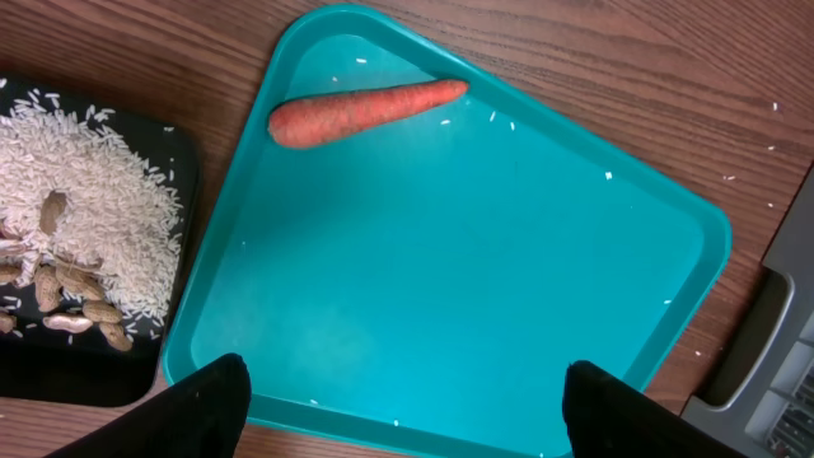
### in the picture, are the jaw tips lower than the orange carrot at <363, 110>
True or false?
True

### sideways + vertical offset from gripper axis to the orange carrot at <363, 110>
Left by 1.0in / up by 1.1in

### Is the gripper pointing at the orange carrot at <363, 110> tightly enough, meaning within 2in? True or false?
True

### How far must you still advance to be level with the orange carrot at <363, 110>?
7.3in

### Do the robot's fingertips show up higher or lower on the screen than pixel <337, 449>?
Higher

